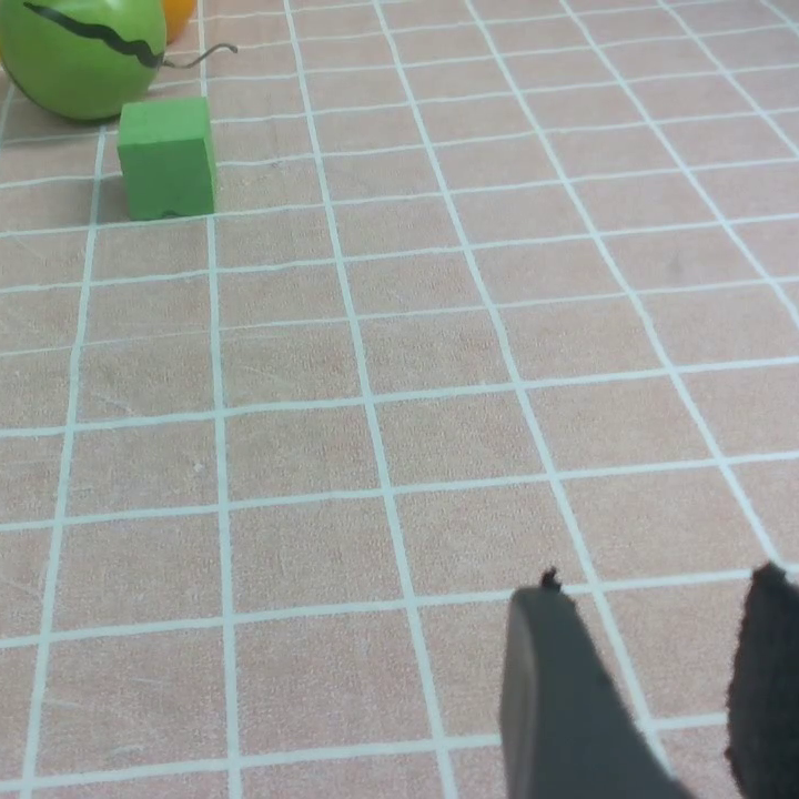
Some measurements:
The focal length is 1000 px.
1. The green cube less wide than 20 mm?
Nope
